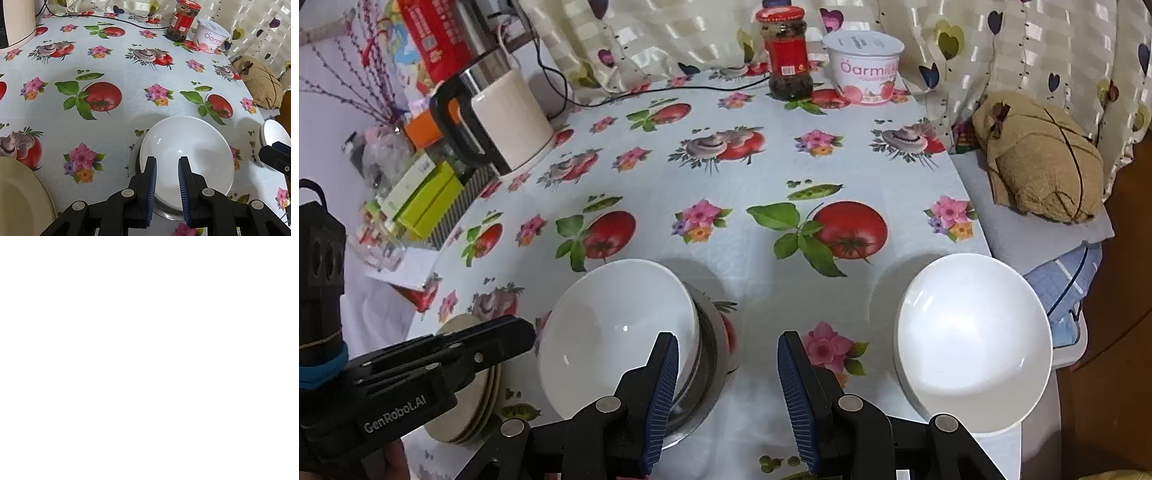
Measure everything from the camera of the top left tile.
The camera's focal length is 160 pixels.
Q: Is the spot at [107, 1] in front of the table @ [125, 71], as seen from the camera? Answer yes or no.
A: No.
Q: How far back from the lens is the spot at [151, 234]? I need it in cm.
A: Approx. 16.6 cm.
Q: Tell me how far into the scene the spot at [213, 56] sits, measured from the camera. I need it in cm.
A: Approx. 46.7 cm.
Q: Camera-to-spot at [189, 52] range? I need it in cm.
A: Approx. 43.4 cm.
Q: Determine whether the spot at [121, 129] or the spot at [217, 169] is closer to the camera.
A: The spot at [217, 169].
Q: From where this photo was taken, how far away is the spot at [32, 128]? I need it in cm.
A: Approx. 20.9 cm.
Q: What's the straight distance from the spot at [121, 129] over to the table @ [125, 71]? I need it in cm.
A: Approx. 13.6 cm.
